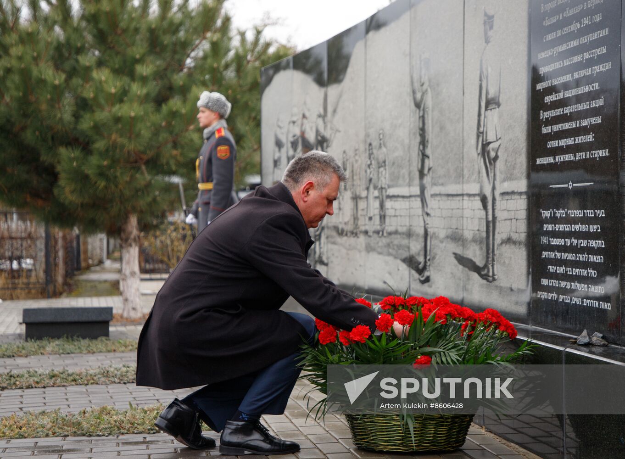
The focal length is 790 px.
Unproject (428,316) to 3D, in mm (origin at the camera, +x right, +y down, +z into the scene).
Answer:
(565, 422, 3824)

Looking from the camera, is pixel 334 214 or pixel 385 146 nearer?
pixel 385 146

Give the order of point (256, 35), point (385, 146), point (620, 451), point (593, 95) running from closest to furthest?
point (620, 451), point (593, 95), point (385, 146), point (256, 35)

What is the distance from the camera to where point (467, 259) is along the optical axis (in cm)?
538

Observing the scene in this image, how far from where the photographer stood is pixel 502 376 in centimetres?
376

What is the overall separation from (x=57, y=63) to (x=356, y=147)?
467 centimetres

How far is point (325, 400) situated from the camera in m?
3.80

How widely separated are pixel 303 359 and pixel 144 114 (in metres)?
5.77

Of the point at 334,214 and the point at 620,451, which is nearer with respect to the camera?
the point at 620,451

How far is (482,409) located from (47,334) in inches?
210

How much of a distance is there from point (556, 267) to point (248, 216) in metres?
1.76

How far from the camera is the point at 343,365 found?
3689mm

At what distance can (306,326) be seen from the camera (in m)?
3.97

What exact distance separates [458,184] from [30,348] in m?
4.58

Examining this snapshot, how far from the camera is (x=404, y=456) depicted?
380 cm

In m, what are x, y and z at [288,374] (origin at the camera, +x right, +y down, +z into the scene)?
(-0.12, 0.72, 3.89)

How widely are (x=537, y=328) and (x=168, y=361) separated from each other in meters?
2.10

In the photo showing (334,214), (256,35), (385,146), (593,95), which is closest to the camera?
(593,95)

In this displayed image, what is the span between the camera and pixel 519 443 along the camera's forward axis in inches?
161

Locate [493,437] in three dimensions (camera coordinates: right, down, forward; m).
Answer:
(1.00, 1.15, 4.34)

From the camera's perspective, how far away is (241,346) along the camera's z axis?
3789mm

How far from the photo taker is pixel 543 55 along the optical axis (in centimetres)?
446

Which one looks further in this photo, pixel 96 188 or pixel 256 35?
pixel 256 35
